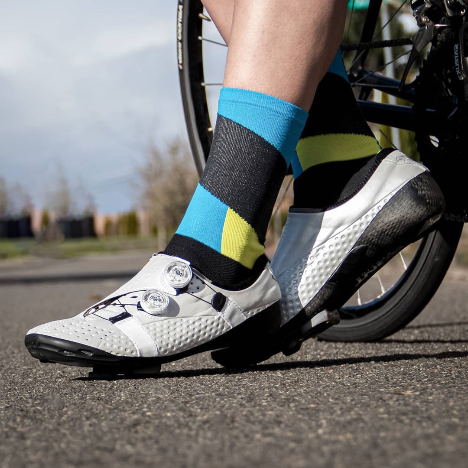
Operator: Need to know how long the blue sock cuff near [265, 118] is before moving on. Measure in mm.
Robot: 92 millimetres.
Operator: How wide does the hand have to open to take the striped cycling sock near [239, 187]? Measure in mm.
Robot: 78 millimetres.
Operator: how long the cycling shoe sole near [146, 364] in real life
Measure in mm.
Robot: 244 millimetres.
Operator: Find the distance between the striped cycling sock near [239, 187] and the camera. Measure in mm.
Robot: 925 millimetres.
